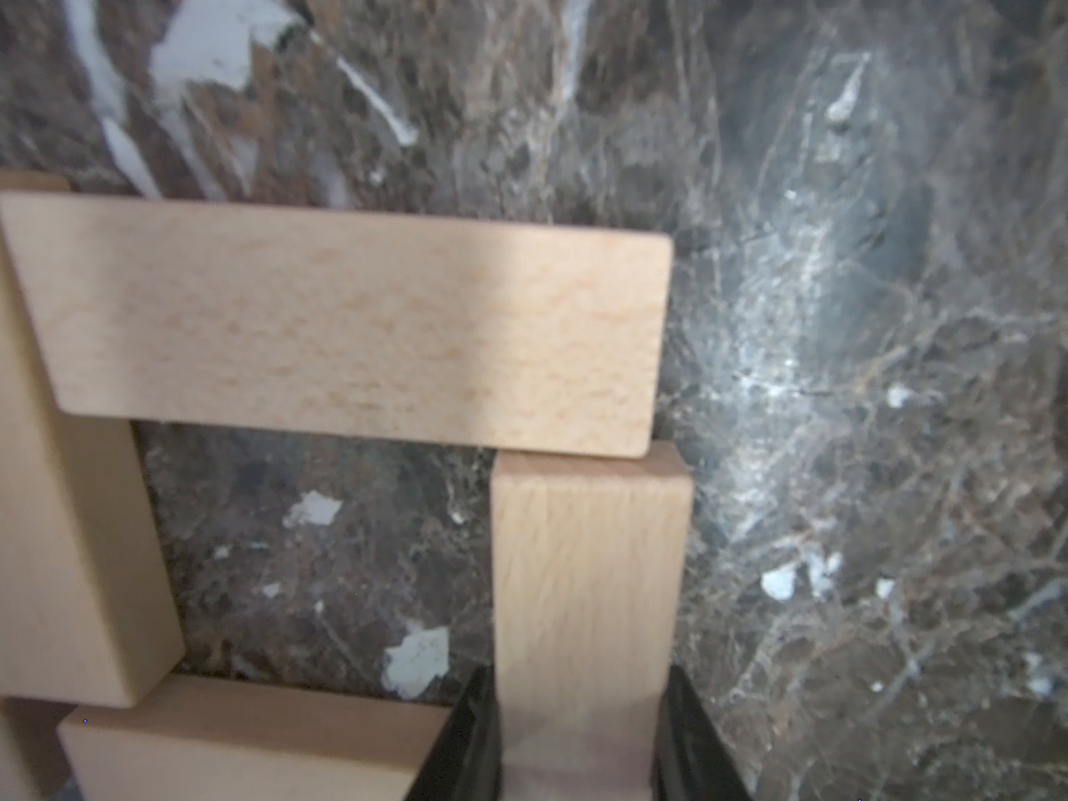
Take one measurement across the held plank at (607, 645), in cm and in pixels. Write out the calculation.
True span ≈ 2.9 cm
Edges: (494, 645), (671, 645)
Span in the image = 671 − 494 = 177 px
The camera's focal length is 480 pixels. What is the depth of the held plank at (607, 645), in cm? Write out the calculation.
Depth = focal length × true span ÷ span in the image = 480 × 2.9 ÷ 177 = 7.9 cm
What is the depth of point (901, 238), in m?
0.07
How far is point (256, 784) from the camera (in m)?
0.10
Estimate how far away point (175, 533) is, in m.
0.10
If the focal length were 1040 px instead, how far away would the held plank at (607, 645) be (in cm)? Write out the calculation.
Depth = focal length × true span ÷ span in the image = 1040 × 2.9 ÷ 177 = 17.0 cm
